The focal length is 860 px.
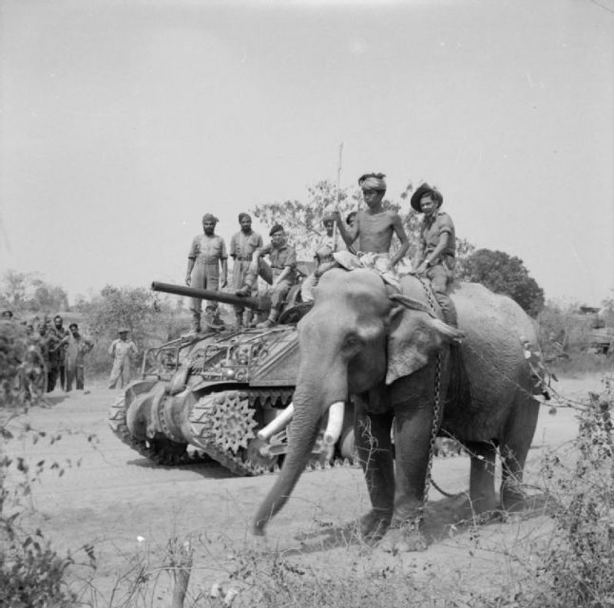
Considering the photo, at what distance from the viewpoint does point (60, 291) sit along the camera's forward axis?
1148 inches

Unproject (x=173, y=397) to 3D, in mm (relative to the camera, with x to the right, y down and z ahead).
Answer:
(-1767, 1238, 11375)

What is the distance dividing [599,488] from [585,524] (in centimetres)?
25

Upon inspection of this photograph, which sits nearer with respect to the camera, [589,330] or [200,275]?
[200,275]

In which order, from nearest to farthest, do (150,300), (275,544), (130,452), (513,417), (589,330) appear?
1. (275,544)
2. (513,417)
3. (130,452)
4. (150,300)
5. (589,330)

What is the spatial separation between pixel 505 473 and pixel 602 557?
4117mm

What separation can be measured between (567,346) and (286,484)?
30.8m

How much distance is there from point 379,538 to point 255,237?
7.51m

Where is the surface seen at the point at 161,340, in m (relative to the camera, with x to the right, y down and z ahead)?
(-5.38, 1.35, 31.69)

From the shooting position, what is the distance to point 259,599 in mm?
4984

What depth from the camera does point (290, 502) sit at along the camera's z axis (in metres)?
8.73

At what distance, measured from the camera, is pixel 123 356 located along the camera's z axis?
66.9 feet

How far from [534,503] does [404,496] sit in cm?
153

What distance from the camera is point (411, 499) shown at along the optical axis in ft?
22.8

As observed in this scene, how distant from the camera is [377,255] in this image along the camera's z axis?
745cm

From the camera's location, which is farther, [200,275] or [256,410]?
[200,275]

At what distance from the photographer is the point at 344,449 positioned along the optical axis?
11.7 meters

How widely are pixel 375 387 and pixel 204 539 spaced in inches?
73.9

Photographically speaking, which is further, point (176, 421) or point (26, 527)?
point (176, 421)

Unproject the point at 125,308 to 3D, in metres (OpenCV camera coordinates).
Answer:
(-6.21, 0.15, 29.47)

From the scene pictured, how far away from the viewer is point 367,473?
7391 millimetres

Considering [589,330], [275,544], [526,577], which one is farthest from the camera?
[589,330]

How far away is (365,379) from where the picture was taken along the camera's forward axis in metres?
6.65
